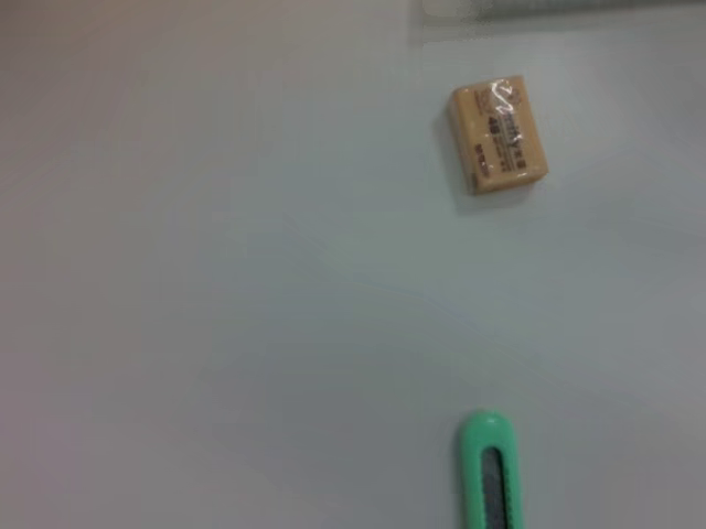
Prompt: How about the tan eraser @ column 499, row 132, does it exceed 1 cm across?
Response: Yes

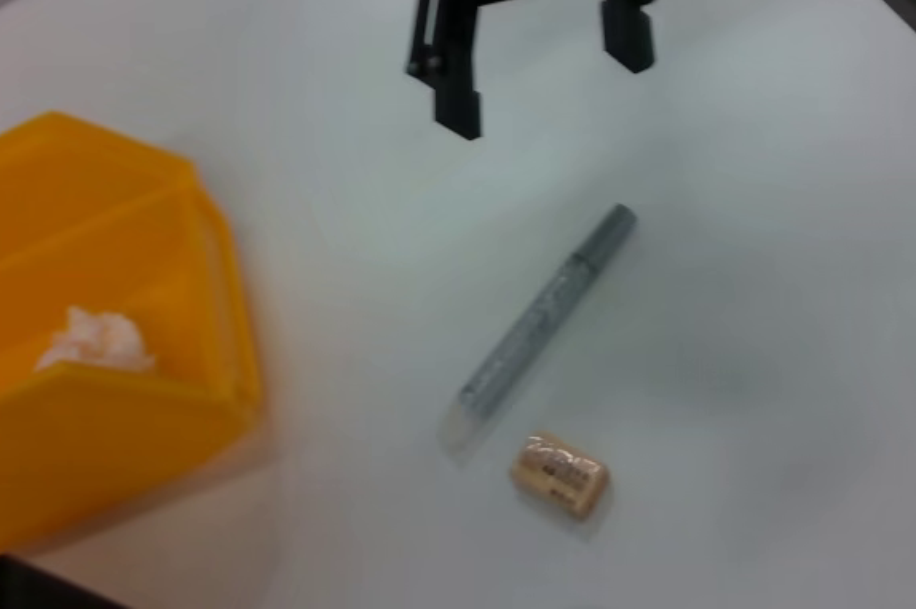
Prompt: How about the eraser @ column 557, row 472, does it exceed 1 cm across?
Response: Yes

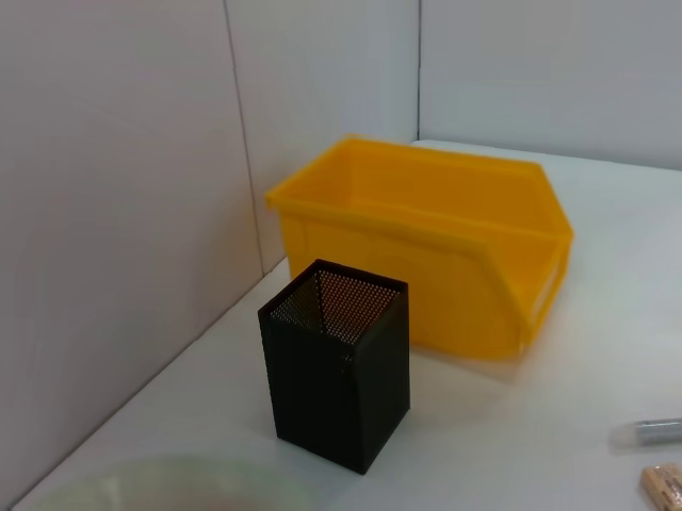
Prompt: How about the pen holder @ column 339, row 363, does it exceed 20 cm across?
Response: No

